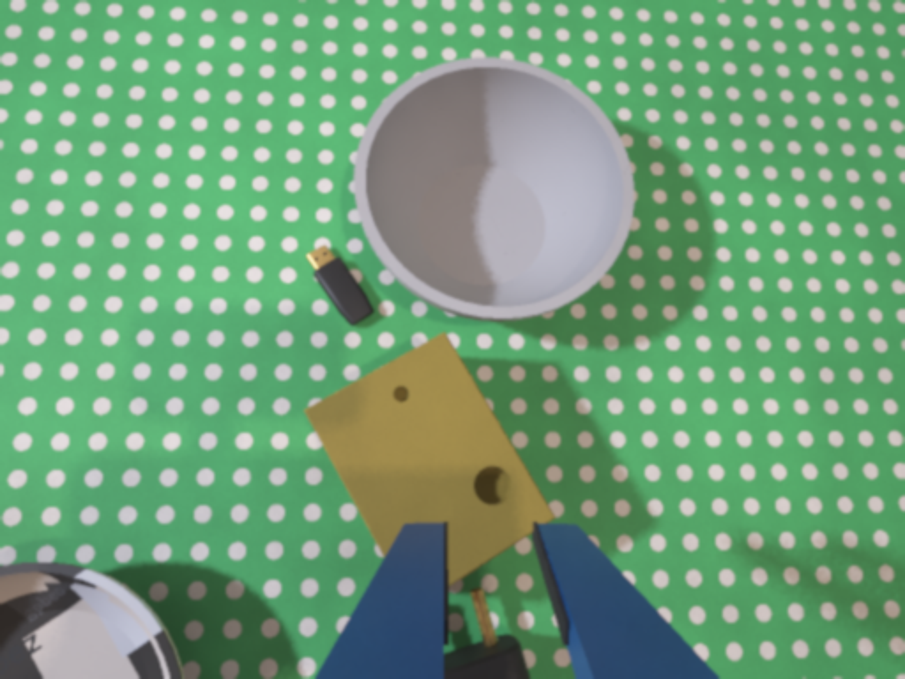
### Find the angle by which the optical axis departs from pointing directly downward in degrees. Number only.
14

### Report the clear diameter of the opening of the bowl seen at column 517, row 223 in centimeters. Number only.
8

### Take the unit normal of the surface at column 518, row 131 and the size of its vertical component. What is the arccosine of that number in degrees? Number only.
55

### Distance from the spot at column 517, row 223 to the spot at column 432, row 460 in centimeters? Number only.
10

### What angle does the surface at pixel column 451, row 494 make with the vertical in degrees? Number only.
90

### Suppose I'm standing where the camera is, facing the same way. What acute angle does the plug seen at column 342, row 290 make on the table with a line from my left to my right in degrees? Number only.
55

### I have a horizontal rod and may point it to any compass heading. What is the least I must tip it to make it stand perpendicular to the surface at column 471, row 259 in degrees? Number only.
90

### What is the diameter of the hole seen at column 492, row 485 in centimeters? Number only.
1

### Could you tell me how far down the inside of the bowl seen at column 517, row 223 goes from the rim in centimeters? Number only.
3

